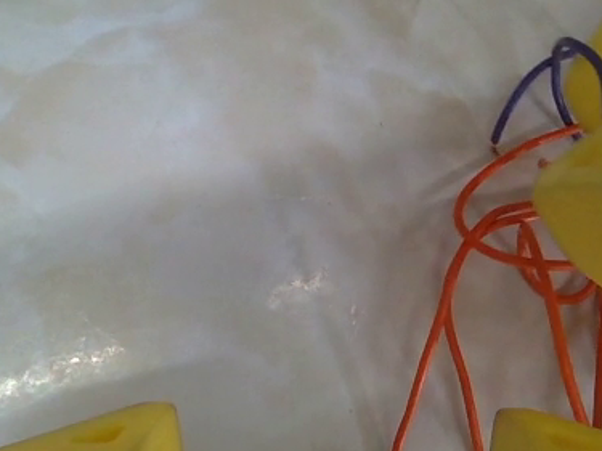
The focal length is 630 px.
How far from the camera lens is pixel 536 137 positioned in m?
0.136

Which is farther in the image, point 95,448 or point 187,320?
point 187,320

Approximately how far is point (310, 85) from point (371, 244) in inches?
1.37

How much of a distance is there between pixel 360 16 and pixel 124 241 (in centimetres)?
6.7

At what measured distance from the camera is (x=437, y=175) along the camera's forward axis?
0.431ft

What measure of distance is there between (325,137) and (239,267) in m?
0.031

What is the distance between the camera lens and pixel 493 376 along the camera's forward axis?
0.128 m

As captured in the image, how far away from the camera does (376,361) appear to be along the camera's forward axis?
0.408ft

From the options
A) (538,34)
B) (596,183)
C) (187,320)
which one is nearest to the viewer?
(596,183)

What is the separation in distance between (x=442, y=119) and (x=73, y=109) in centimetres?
7.4

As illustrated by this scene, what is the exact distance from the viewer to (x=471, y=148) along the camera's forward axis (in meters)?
0.134

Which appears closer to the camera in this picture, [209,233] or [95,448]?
[95,448]

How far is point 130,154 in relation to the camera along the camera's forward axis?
0.122 m

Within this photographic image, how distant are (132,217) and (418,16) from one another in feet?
0.242

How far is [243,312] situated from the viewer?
4.78 inches

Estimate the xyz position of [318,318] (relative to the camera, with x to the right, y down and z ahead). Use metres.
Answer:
(0.004, 0.018, 0.124)

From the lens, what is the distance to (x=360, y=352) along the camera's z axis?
12.4cm

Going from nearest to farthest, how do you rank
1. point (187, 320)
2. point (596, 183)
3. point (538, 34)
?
point (596, 183), point (187, 320), point (538, 34)

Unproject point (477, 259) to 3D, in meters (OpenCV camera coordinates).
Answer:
(0.037, 0.007, 0.130)

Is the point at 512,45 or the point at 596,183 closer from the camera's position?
the point at 596,183

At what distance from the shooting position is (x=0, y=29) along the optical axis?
0.395ft

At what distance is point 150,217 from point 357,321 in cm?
4.5

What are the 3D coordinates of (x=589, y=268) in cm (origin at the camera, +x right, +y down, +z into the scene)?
(3.8, 0.6, 8.2)
